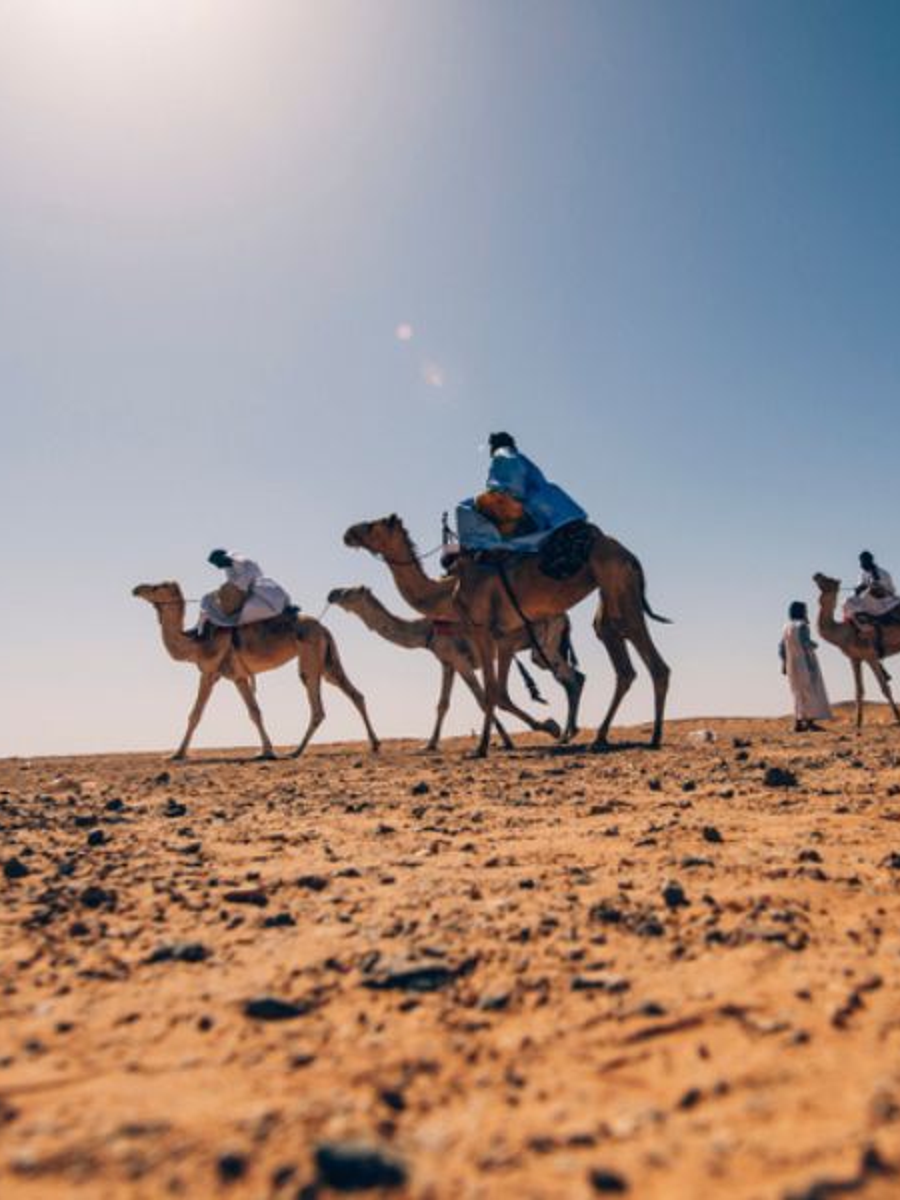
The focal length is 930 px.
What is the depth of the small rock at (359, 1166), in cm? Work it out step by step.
Endpoints: (311, 1166), (406, 1166)
True size ≈ 18.8 cm
Size in the image = 406 - 311 = 95 px
Distance from the camera = focal length × true size / size in the image = 930 × 18.8 / 95 = 184.0 cm
